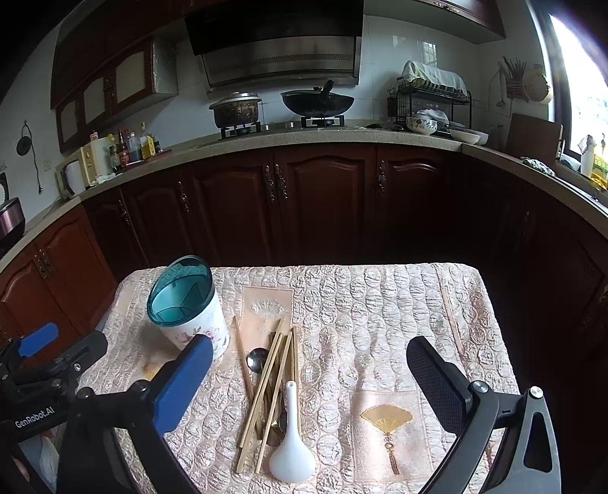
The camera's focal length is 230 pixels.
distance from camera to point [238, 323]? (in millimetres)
Depth: 416 mm.
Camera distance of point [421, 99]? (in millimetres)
Approximately 1036 mm.
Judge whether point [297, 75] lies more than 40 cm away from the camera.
yep
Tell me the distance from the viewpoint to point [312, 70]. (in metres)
0.968 m.
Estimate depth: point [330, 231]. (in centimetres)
Somewhere near 101.6 cm.
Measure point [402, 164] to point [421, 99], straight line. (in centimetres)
It's about 72.6 cm.
